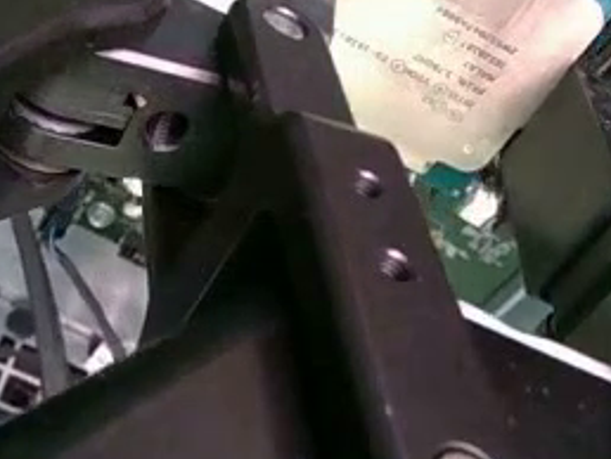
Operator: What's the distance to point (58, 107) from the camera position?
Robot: 10.5 centimeters
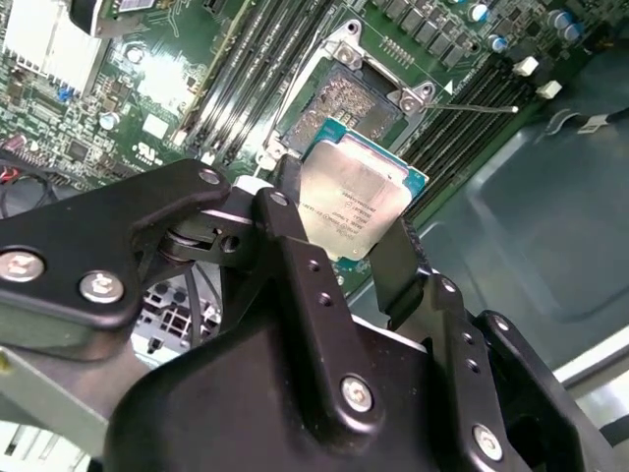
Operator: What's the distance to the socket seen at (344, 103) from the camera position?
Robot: 23.3 centimeters
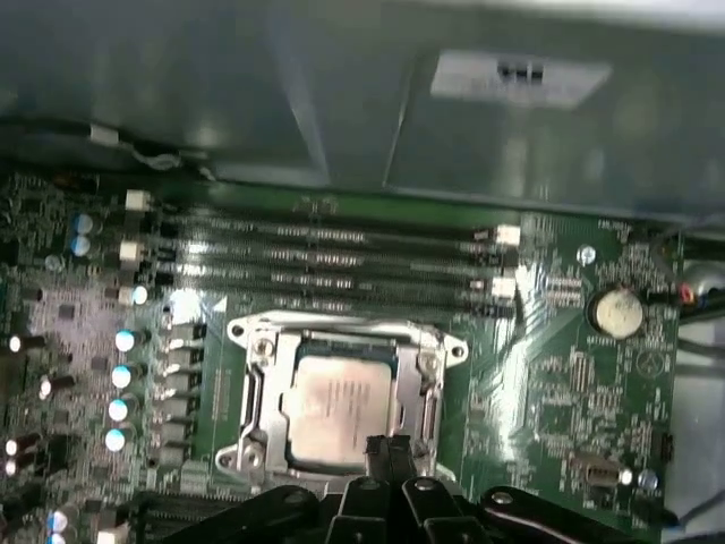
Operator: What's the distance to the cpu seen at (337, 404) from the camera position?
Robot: 18.6 centimeters
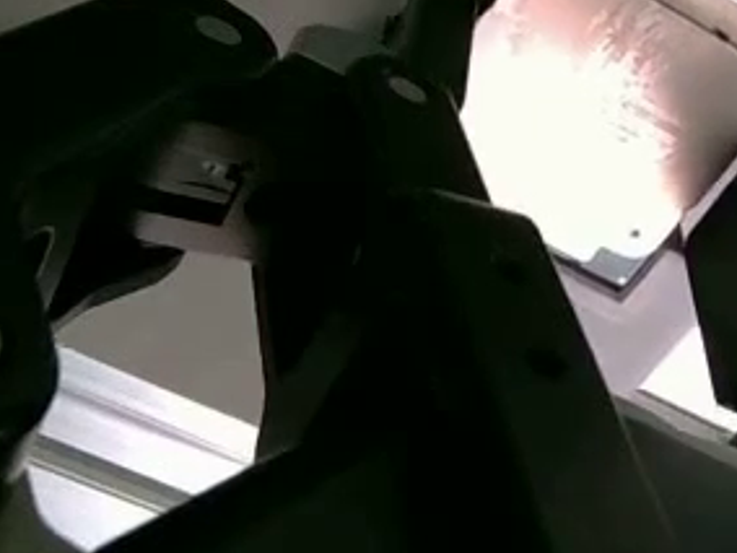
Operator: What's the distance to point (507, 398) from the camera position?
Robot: 7.6 centimeters
